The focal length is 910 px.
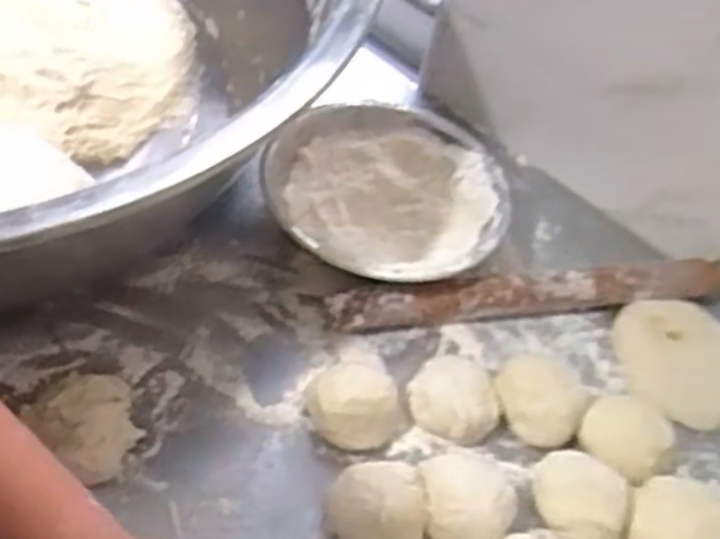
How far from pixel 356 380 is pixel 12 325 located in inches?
9.27

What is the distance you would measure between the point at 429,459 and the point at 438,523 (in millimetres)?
45

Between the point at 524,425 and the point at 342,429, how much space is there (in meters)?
0.118

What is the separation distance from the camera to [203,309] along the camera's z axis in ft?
2.064

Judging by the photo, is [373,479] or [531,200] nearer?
[373,479]

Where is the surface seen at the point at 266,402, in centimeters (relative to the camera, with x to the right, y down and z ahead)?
(-6.1, 8.5, 58.9)

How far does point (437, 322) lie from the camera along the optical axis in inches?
25.54

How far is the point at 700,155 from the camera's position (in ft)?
2.263

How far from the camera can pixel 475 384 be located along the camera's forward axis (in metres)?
0.603

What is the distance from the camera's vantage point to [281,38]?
28.78 inches

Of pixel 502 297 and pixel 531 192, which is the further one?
pixel 531 192

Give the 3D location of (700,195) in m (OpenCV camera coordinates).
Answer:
(0.242, -0.056, 0.707)

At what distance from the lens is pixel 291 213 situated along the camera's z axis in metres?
0.636

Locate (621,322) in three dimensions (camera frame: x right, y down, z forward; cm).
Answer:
(17.9, 3.6, 68.2)

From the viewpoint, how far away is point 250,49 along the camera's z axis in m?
0.764

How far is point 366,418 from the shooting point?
0.569m

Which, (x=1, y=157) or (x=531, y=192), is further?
(x=531, y=192)

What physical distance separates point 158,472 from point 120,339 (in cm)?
9.9

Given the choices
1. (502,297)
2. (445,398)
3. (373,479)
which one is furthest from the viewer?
(502,297)

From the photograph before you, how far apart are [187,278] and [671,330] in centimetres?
33.5

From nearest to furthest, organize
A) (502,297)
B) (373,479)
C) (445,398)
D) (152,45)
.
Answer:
(373,479) < (445,398) < (502,297) < (152,45)

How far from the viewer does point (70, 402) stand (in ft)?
1.702

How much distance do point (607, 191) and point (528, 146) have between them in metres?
0.073
